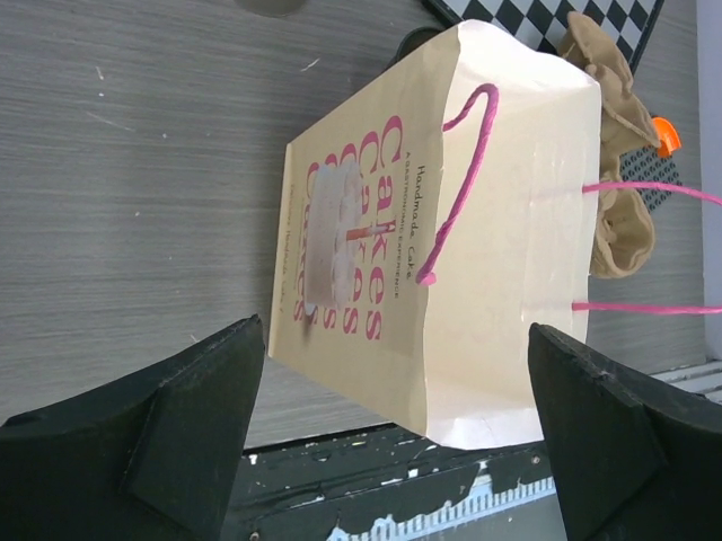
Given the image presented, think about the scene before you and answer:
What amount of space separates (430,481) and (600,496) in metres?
0.491

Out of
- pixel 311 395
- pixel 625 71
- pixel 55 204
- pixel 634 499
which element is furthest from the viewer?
pixel 625 71

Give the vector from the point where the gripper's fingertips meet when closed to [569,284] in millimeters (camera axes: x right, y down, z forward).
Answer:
(118, -10, 142)

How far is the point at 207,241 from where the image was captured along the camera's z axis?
0.457 metres

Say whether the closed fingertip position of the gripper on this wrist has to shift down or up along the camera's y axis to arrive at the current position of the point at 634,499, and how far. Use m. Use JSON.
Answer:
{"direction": "down", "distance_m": 0.021}

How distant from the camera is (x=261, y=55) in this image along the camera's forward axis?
0.479 meters

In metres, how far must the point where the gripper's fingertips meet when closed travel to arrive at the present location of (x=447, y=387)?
0.186

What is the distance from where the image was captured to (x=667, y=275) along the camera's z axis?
72.6 cm

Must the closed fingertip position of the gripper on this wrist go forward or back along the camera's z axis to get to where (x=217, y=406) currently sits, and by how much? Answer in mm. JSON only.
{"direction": "back", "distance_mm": 32}

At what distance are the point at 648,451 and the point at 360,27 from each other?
21.05 inches

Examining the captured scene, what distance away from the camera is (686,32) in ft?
2.485

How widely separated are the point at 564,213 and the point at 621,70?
40.0 centimetres

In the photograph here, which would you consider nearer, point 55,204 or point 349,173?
point 349,173

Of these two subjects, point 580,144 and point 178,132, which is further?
point 178,132

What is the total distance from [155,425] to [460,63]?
0.235m

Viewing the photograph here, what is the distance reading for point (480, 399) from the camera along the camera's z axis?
0.292m

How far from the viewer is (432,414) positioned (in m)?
0.241

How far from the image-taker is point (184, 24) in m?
0.452

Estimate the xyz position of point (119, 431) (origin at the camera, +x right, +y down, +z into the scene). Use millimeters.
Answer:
(-37, 25, 77)

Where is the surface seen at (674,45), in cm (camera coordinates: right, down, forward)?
(50.7, -36.5, 74.4)

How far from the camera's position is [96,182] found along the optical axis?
1.389ft

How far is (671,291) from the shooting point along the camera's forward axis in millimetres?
731

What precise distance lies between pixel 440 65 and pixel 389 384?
0.170 meters

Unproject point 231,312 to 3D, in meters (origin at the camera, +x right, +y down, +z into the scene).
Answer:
(-0.119, 0.039, 0.465)

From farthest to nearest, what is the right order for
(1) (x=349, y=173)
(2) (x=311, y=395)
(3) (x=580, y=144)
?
(2) (x=311, y=395) → (1) (x=349, y=173) → (3) (x=580, y=144)

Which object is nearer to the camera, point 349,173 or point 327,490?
point 349,173

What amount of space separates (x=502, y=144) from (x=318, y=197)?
0.151 m
